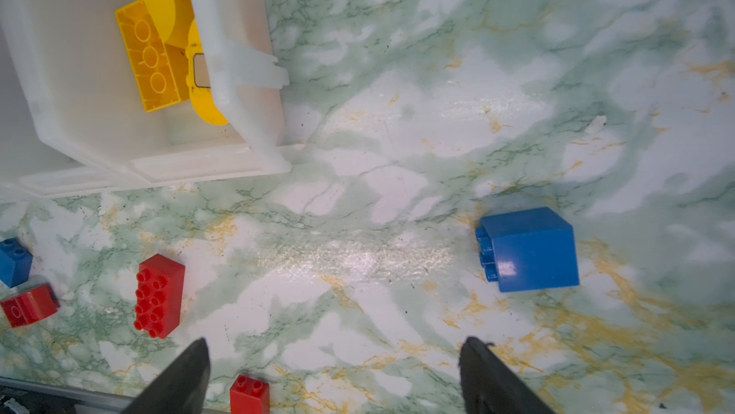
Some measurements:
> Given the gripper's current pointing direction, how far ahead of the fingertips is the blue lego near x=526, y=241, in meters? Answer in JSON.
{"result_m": 0.066}
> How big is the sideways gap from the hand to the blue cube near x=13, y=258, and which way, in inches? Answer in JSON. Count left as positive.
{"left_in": 13.2}
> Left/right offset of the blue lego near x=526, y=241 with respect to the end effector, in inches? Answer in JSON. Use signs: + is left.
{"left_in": -4.1}
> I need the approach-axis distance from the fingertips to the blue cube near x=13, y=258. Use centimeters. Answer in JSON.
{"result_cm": 19.0}
